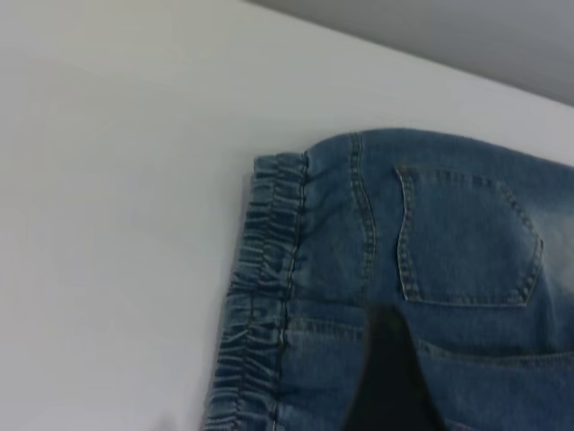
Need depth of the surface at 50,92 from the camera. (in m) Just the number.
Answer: 0.419
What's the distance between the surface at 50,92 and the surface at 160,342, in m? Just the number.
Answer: 0.210
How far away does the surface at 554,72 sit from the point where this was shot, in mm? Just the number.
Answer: 608
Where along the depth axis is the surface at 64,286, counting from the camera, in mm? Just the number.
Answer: 358
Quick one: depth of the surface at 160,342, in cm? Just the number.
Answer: 36.1
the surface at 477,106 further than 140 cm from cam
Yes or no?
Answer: No
